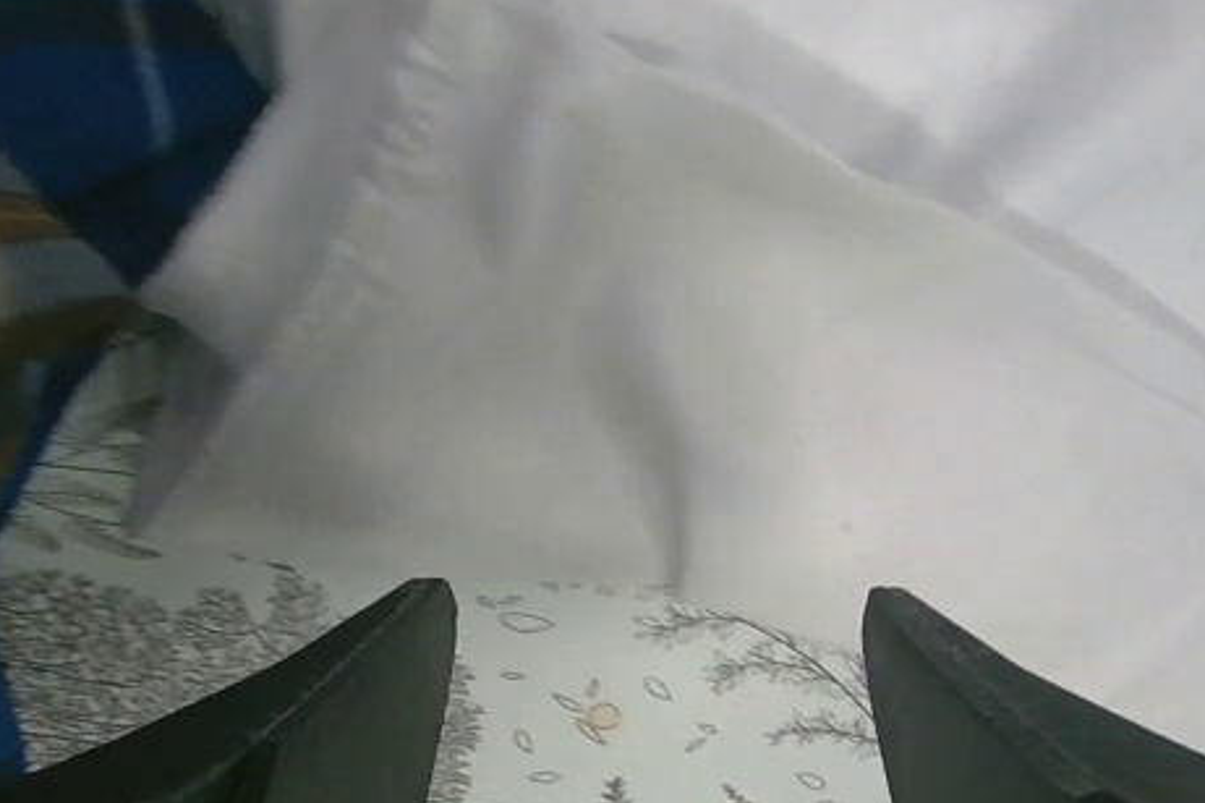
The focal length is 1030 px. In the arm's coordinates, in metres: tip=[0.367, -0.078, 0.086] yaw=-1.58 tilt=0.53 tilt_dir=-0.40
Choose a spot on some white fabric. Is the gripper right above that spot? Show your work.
White fabric: at (612, 336)
Spot straight below the gripper: (588, 450)
Gap right in the picture ≈ 0.005 m
Gap up in the picture ≈ 0.024 m
Picture right, in the arm's axes = (cos(yaw), sin(yaw)) = (cos(-1.58), sin(-1.58)) = (-0.009, -1.000)
Picture up, in the arm's axes = (-sin(yaw), cos(yaw)) = (1.000, -0.009)
Move = gap right * picture right + gap up * picture up = 0.005 * (-0.009, -1.000) + 0.024 * (1.000, -0.009) = (0.024, -0.005) m
Goal = tip + move = (0.367, -0.078) + (0.024, -0.005) = (0.391, -0.083) m
Length of the move = sqrt(0.024^2 + (-0.005)^2) = 0.025 m
Lined up (within 0.02 m)? 0.025 >= 0.02, so no
